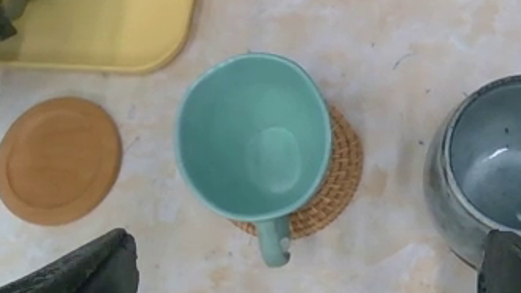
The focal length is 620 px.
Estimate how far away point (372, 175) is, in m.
0.39
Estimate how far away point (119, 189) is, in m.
0.41
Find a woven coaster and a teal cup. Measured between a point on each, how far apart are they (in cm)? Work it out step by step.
Woven coaster: pixel (344, 146), depth ≈ 39.0 cm
Teal cup: pixel (252, 124), depth ≈ 38.5 cm
Difference across the image ≈ 5.8 cm
Depth difference = 39.0 - 38.5 = 0.5 cm
Distance = √(difference across the image² + depth difference²) = √(5.8² + 0.5²) = 5.8 cm
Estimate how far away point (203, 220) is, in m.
0.39
